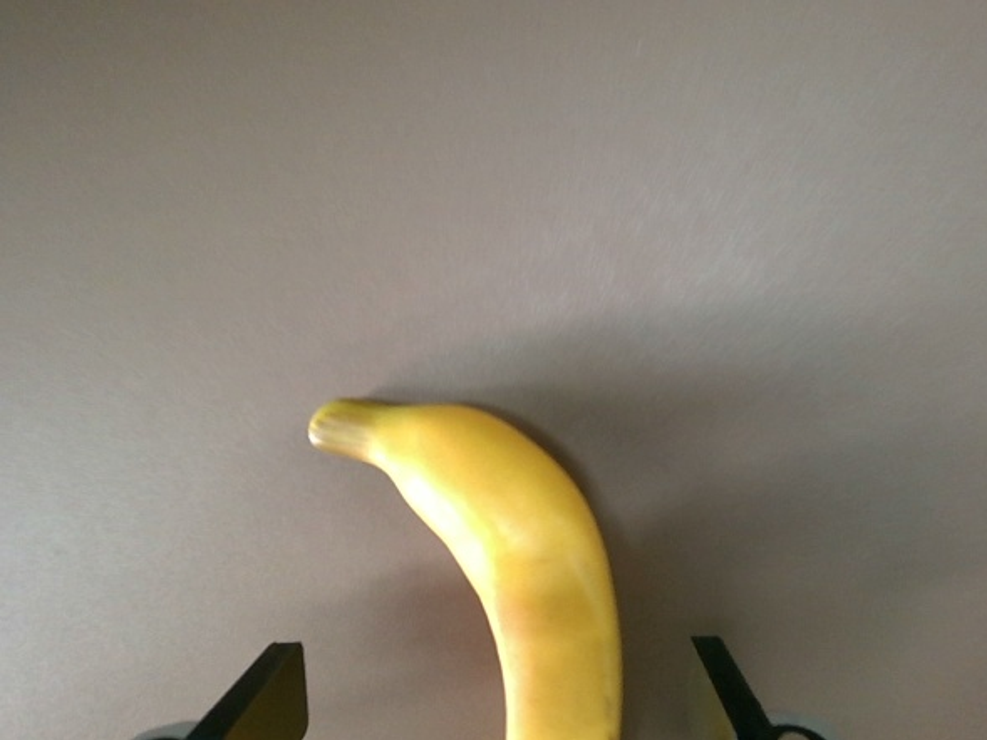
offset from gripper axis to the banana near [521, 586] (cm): right: 0.5 / up: 1.3
